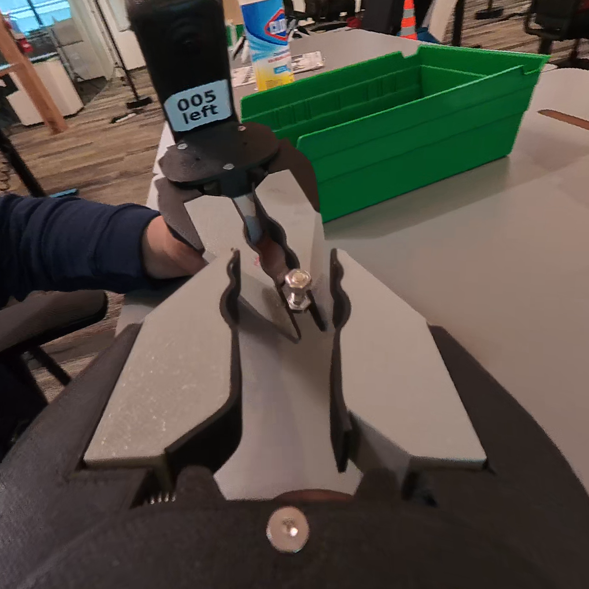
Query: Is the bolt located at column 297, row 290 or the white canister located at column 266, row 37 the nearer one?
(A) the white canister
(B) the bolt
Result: B
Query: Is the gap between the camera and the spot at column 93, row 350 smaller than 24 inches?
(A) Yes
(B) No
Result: B
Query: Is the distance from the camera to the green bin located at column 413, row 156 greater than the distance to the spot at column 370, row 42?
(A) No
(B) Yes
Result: A
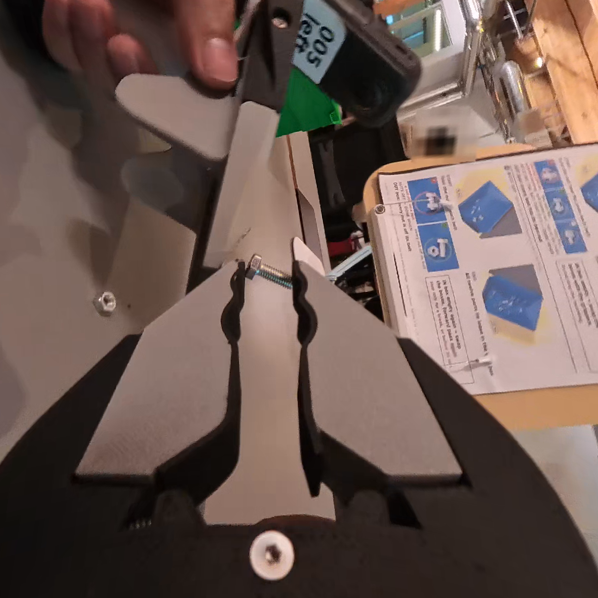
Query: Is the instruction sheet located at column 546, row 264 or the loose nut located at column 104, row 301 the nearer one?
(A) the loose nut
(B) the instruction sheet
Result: A
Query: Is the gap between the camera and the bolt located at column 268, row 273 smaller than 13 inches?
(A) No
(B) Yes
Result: B
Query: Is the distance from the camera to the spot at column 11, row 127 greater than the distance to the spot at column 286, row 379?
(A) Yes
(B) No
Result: B
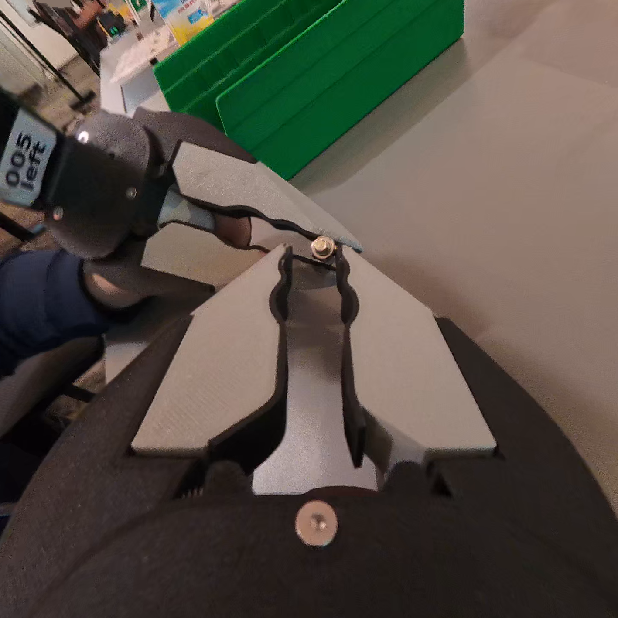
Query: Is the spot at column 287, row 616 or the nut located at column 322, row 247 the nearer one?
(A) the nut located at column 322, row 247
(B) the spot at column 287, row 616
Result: B
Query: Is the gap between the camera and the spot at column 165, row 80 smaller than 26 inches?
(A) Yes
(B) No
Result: A
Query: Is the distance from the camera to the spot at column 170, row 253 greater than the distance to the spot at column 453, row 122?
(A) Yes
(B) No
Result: B
